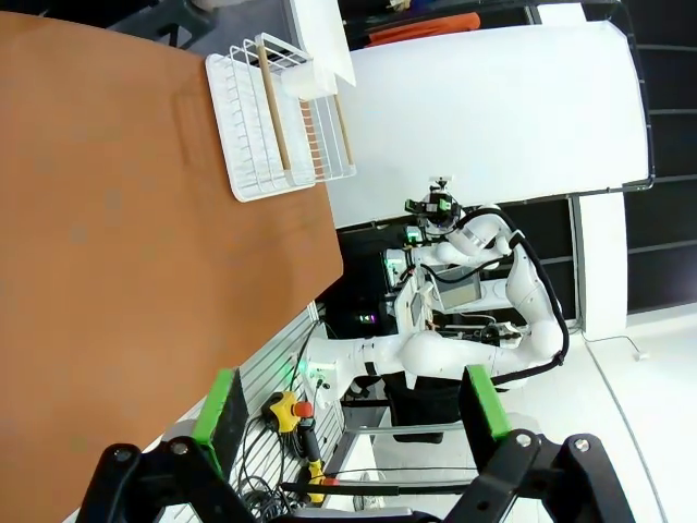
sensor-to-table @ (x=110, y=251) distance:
1.5 ft
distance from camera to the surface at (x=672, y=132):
9.4 ft
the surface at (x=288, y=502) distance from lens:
2.7 ft
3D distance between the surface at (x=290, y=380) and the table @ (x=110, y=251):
2.2 ft
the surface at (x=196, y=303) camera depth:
2.0 ft
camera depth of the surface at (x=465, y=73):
5.2 ft
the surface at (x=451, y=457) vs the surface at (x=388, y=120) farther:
the surface at (x=451, y=457)
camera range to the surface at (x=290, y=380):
3.3 ft
